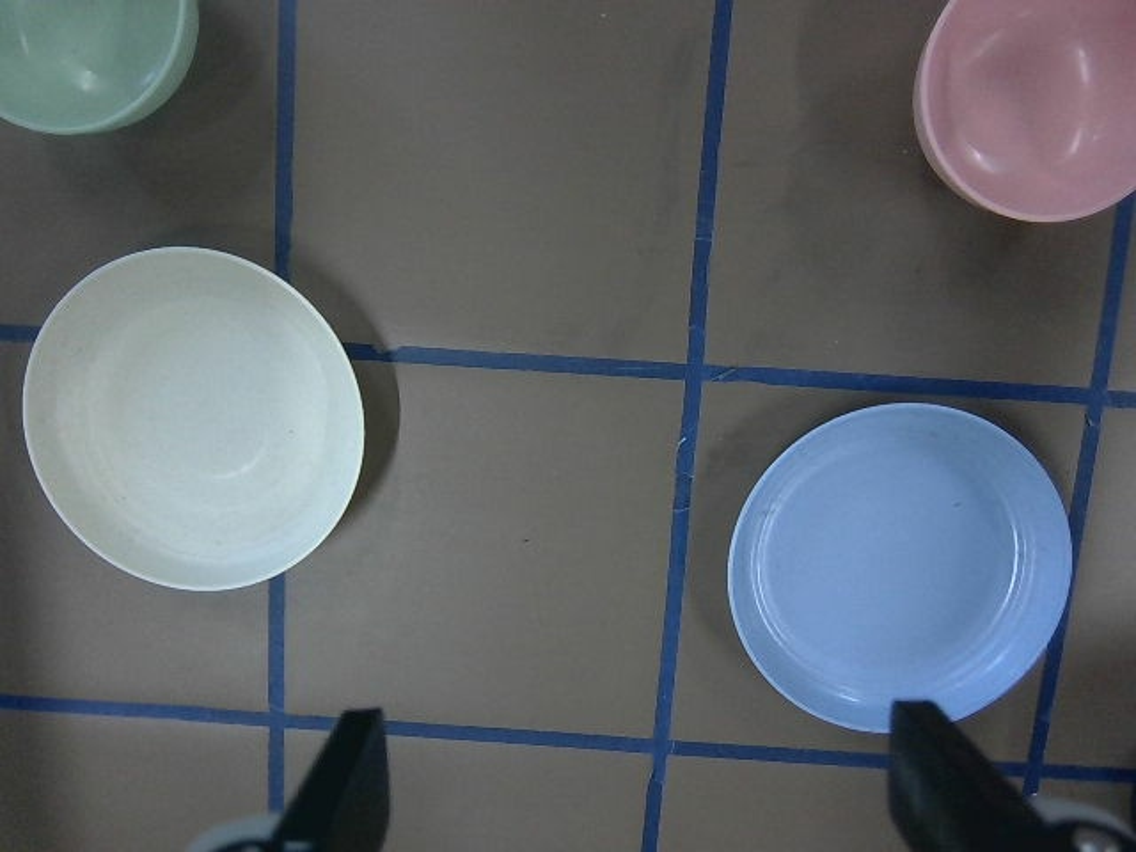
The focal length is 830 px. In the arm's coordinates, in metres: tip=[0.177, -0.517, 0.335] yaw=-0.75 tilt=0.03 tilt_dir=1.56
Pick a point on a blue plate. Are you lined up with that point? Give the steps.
Blue plate: pixel (900, 551)
Where the gripper would land: (605, 471)
Error right in the picture ~ 0.179 m
Error up in the picture ~ -0.054 m
Picture right, in the arm's axes = (cos(yaw), sin(yaw)) = (cos(-0.75), sin(-0.75)) = (0.732, -0.682)
Picture up, in the arm's axes = (-sin(yaw), cos(yaw)) = (0.682, 0.732)
Move = error right * picture right + error up * picture up = 0.179 * (0.732, -0.682) + (-0.054) * (0.682, 0.732) = (0.094, -0.162) m
New position = tip + move = (0.177, -0.517) + (0.094, -0.162) = (0.271, -0.679) m
Length of the move = sqrt(0.094**2 + (-0.162)**2) = 0.187 m
Lined up (within 0.02 m)? 0.187 >= 0.02, so no
